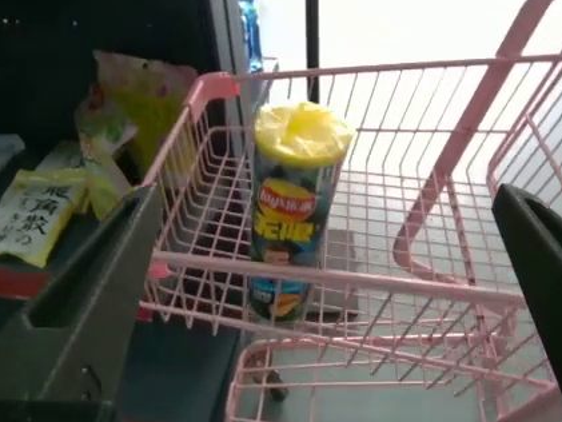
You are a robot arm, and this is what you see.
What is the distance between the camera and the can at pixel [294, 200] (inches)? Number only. 11.8
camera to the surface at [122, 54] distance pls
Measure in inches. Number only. 24.2
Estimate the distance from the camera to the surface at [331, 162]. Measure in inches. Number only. 11.1
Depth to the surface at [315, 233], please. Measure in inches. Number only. 13.0
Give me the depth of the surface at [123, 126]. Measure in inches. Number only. 20.3
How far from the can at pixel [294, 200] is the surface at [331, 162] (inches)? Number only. 1.5
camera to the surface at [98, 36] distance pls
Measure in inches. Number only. 24.0
